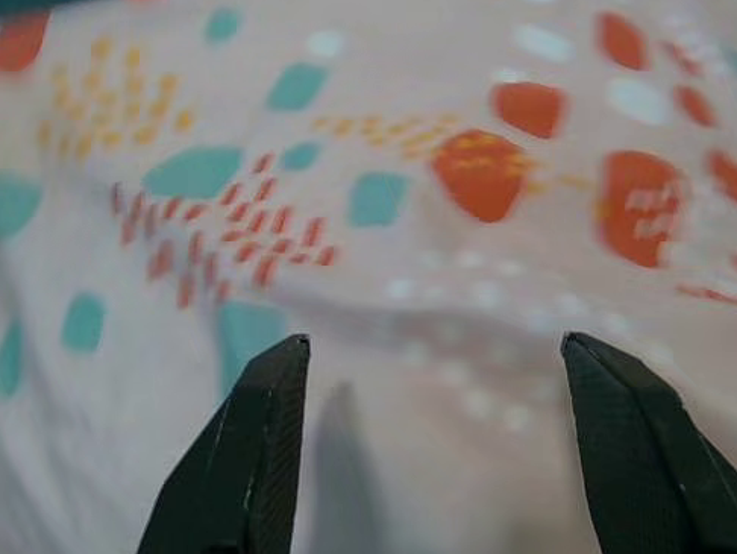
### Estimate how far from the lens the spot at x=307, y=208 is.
17 centimeters

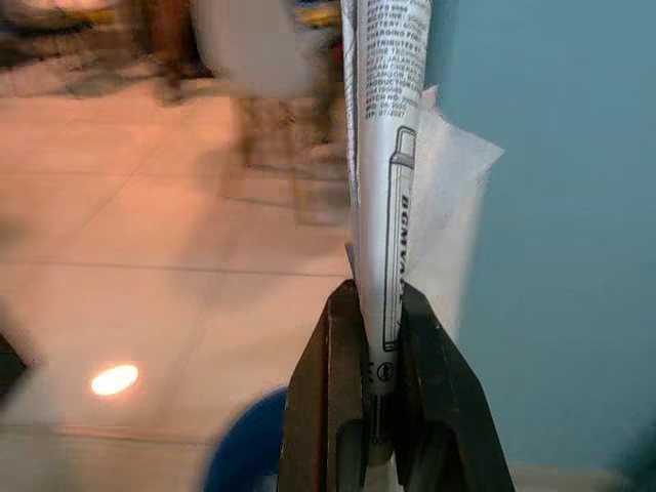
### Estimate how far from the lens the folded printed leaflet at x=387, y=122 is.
7 centimeters

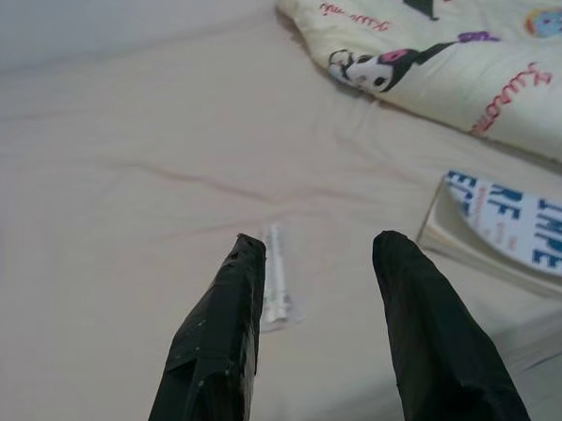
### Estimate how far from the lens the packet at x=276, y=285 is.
46 centimeters

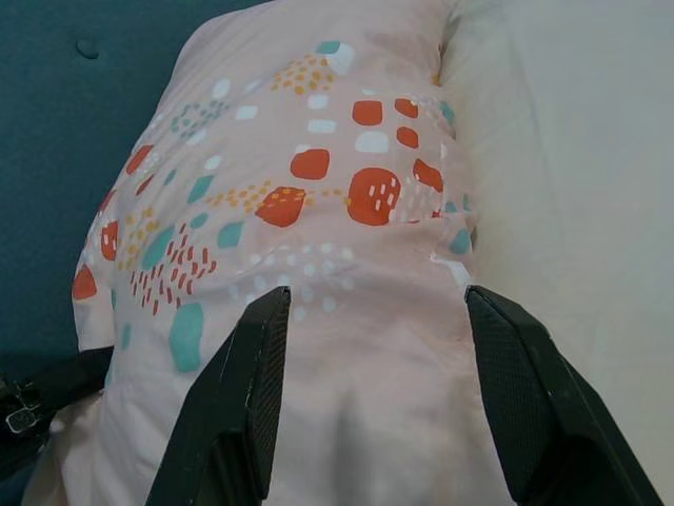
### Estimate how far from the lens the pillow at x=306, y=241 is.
24 centimeters

